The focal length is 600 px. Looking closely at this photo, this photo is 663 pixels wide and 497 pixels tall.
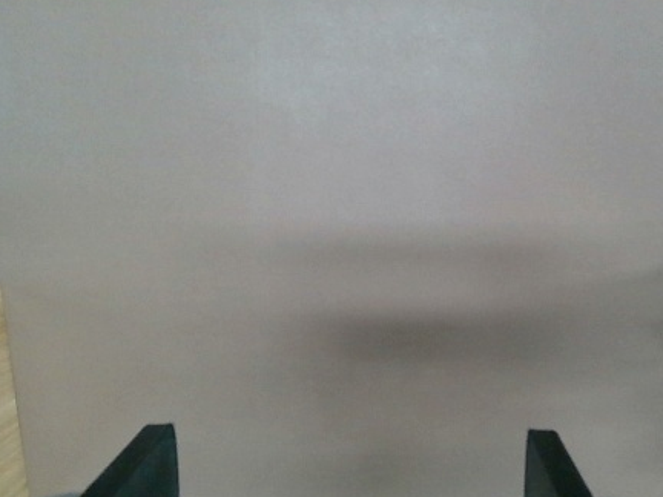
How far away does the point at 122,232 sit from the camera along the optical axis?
1.903ft

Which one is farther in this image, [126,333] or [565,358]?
[126,333]

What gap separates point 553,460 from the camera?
12.6 centimetres

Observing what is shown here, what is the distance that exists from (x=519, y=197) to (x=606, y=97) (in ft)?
0.386

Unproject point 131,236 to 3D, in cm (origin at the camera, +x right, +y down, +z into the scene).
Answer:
(-18.6, -1.2, 58.0)

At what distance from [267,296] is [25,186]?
248mm

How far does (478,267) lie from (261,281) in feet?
0.669

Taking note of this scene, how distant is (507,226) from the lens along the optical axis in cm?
53.5

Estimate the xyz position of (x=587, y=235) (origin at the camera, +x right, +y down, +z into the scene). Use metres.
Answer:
(0.236, -0.012, 0.527)

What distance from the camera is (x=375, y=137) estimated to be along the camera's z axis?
533mm

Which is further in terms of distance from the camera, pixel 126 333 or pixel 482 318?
pixel 126 333

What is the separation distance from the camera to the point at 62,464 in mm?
638

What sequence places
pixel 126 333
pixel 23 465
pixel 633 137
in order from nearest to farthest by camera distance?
1. pixel 633 137
2. pixel 126 333
3. pixel 23 465

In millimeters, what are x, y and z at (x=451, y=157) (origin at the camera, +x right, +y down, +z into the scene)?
(110, -83, 529)

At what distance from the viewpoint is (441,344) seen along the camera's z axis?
0.565 m

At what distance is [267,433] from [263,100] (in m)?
0.323

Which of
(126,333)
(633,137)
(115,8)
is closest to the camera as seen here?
(633,137)

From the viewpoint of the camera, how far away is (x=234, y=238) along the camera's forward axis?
56.8cm

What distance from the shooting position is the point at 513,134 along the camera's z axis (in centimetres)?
51.8

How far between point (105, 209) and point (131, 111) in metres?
0.095

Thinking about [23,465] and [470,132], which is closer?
[470,132]

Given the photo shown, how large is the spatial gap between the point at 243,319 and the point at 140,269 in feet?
0.354

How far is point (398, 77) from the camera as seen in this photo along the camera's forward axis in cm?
52.0
